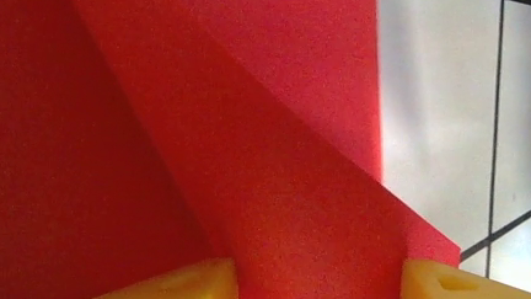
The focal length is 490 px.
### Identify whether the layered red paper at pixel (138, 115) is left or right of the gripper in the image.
left

